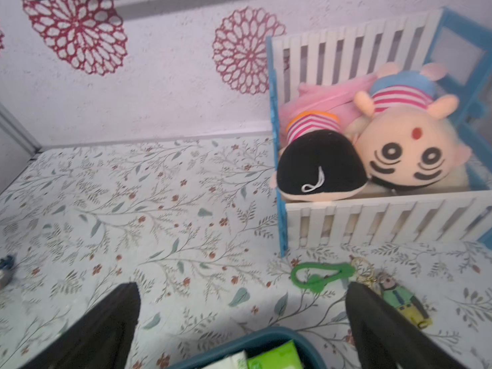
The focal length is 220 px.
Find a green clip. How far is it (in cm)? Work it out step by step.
Location: (317, 281)
Opposite edges: (290, 278), (343, 278)
Apparent span = 343 − 290 = 53 px
Real span ≈ 7.5 cm
Distance from the camera = focal length × real span / apparent span = 220 × 7.5 / 53 = 31.1 cm
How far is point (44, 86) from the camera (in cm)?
58.3
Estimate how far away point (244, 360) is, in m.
0.237
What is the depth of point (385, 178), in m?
0.313
